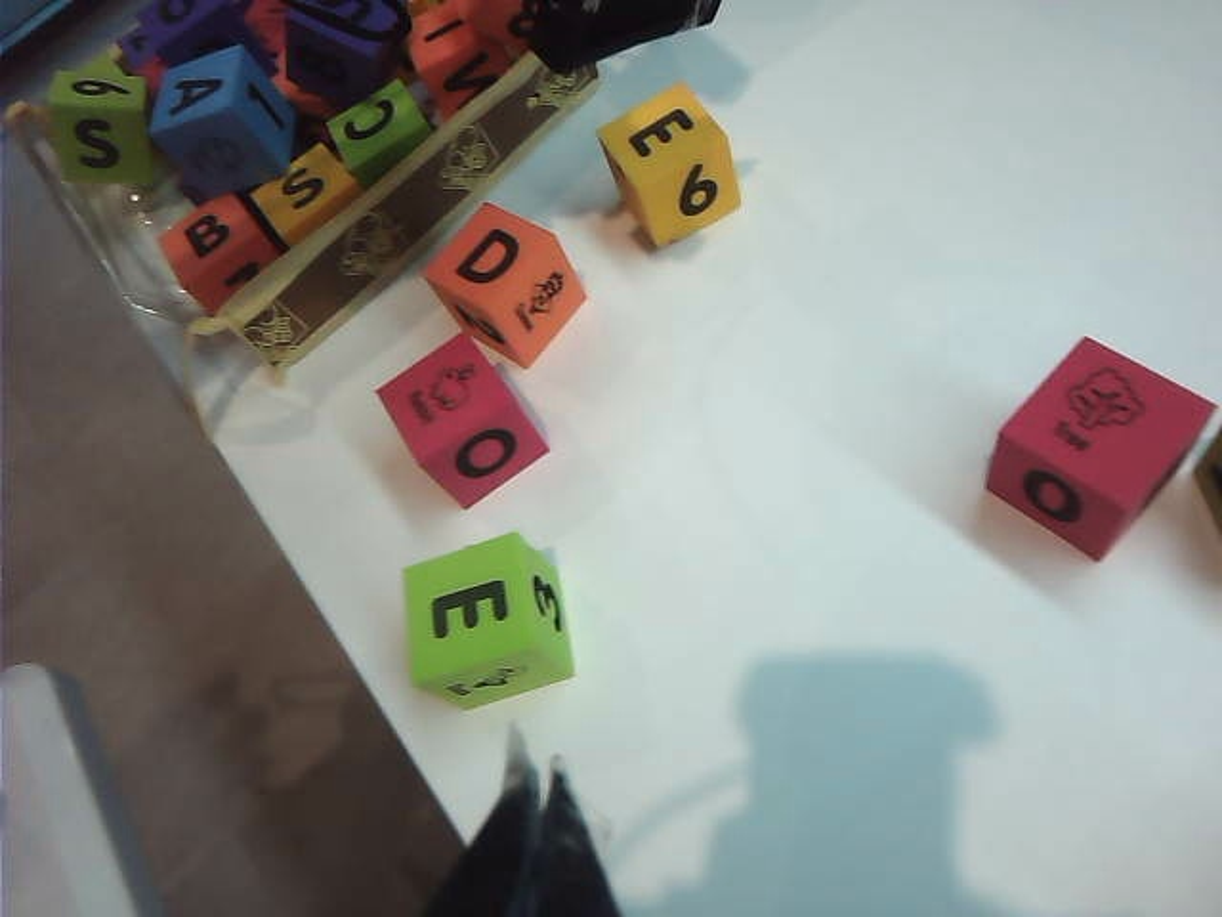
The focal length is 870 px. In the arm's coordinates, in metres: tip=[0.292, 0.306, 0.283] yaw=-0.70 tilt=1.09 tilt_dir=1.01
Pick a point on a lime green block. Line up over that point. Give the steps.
Lime green block: at (485, 602)
Going straight down, the gripper lands at: (782, 912)
Offset right in the picture ≈ -0.102 m
Offset up in the picture ≈ 0.102 m
Picture right, in the arm's axes = (cos(yaw), sin(yaw)) = (cos(-0.70), sin(-0.70)) = (0.765, -0.644)
Picture up, in the arm's axes = (-sin(yaw), cos(yaw)) = (0.644, 0.765)
Move = offset right * picture right + offset up * picture up = -0.102 * (0.765, -0.644) + 0.102 * (0.644, 0.765) = (-0.012, 0.144) m
Target = tip + move = (0.292, 0.306) + (-0.012, 0.144) = (0.280, 0.450) m
Distance to move = sqrt((-0.012)^2 + 0.144^2) = 0.144 m
Lined up already (within 0.02 m)? 0.144 >= 0.02, so no
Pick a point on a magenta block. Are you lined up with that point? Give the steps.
Magenta block: at (1089, 449)
Going straight down, the gripper lands at: (782, 912)
Offset right in the picture ≈ 0.121 m
Offset up in the picture ≈ 0.141 m
Picture right, in the arm's axes = (cos(yaw), sin(yaw)) = (cos(-0.70), sin(-0.70)) = (0.765, -0.644)
Picture up, in the arm's axes = (-sin(yaw), cos(yaw)) = (0.644, 0.765)
Move = offset right * picture right + offset up * picture up = 0.121 * (0.765, -0.644) + 0.141 * (0.644, 0.765) = (0.183, 0.030) m
Target = tip + move = (0.292, 0.306) + (0.183, 0.030) = (0.475, 0.336) m
Distance to move = sqrt(0.183^2 + 0.030^2) = 0.185 m
Lined up (within 0.02 m)? 0.185 >= 0.02, so no
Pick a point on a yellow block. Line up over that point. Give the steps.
Yellow block: at (669, 151)
Going straight down, the gripper lands at: (782, 912)
Offset right in the picture ≈ -0.027 m
Offset up in the picture ≈ 0.324 m
Picture right, in the arm's axes = (cos(yaw), sin(yaw)) = (cos(-0.70), sin(-0.70)) = (0.765, -0.644)
Picture up, in the arm's axes = (-sin(yaw), cos(yaw)) = (0.644, 0.765)
Move = offset right * picture right + offset up * picture up = -0.027 * (0.765, -0.644) + 0.324 * (0.644, 0.765) = (0.188, 0.265) m
Target = tip + move = (0.292, 0.306) + (0.188, 0.265) = (0.480, 0.571) m
Distance to move = sqrt(0.188^2 + 0.265^2) = 0.325 m
Lined up already (within 0.02 m)? 0.325 >= 0.02, so no
